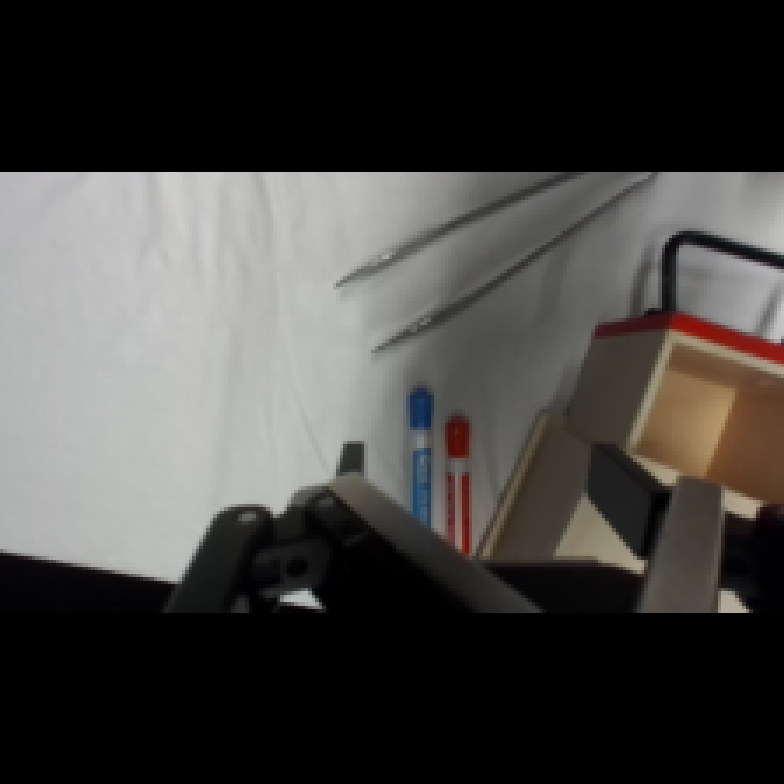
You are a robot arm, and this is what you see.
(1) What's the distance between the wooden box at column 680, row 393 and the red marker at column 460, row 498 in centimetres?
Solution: 17.8 cm.
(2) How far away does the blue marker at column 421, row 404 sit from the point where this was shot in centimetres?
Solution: 31.0 cm.
